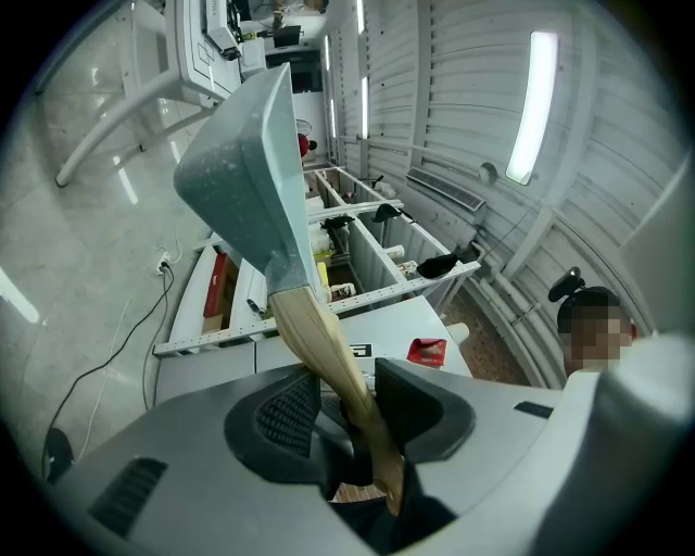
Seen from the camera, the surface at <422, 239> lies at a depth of 116.4 cm.
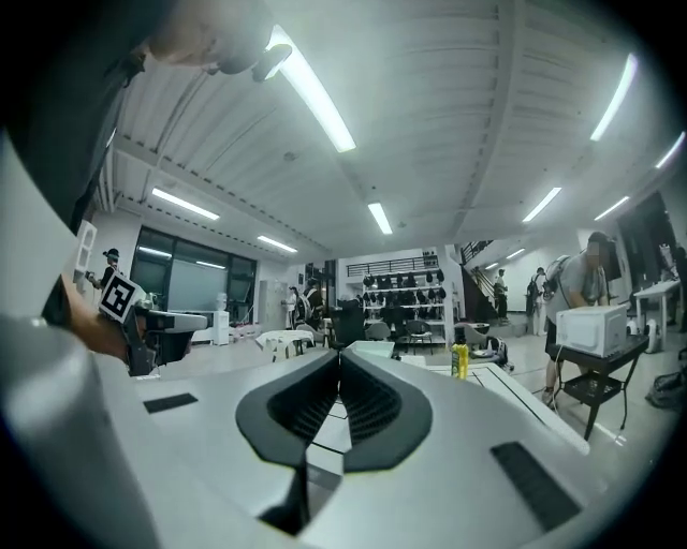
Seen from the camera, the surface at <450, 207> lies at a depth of 267.5 cm.
